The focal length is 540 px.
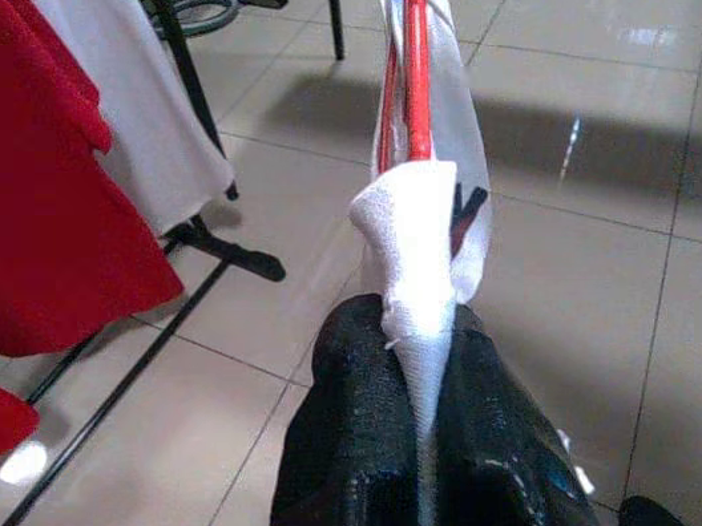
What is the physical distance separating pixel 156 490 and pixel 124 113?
587 mm

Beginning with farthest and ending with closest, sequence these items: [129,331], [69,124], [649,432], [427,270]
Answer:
[129,331]
[649,432]
[69,124]
[427,270]

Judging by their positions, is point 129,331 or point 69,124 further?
point 129,331

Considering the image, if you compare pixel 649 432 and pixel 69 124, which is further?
pixel 649 432

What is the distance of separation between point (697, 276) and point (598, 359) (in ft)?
0.90

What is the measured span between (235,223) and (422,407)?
1124 mm

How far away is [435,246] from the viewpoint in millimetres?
79

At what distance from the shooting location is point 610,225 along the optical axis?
106.3 cm

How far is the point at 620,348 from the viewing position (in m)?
0.91

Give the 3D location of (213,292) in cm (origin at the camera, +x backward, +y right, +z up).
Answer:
(-106.3, -27.0, -6.0)

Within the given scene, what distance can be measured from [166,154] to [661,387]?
0.89m

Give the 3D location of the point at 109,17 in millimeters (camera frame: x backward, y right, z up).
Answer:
(-693, -306, 311)

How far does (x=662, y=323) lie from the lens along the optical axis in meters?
0.94

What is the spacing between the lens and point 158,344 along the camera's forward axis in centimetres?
101.1

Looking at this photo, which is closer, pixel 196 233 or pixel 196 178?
pixel 196 178

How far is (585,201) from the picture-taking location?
1.10 metres

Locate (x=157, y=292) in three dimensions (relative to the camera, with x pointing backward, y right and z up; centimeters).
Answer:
(-95.0, -33.9, -5.3)

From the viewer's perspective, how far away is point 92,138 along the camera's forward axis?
65.2cm

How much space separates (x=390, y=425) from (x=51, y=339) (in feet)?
3.15

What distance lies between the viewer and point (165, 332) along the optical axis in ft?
3.36

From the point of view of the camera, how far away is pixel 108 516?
0.84 m

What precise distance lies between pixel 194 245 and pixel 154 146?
31.9cm

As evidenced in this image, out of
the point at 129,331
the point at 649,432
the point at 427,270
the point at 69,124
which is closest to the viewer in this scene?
the point at 427,270
